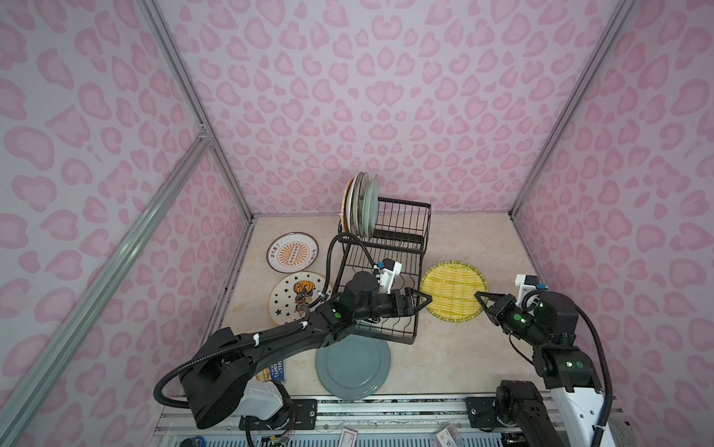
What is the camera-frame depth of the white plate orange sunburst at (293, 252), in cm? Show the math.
Physical size ≈ 16.7 cm
Edge pixels: (293, 231), (293, 272)
Apparent size = 272 - 231 = 41 px
Focal length ≈ 280 px
Depth = focal length × physical size / apparent size = 280 × 16.7 / 41 = 114.0 cm
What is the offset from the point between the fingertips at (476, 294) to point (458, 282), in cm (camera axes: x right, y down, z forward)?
-3.6, -2.4, 4.0
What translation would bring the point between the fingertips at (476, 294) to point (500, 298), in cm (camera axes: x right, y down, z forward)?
3.2, -0.3, -6.5
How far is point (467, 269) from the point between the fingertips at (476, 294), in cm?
7.4
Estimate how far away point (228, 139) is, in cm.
98.5
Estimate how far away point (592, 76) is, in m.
0.81
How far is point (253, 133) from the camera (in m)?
0.97
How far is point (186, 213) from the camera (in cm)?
87.2
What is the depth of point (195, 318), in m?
0.91
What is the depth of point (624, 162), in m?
0.74
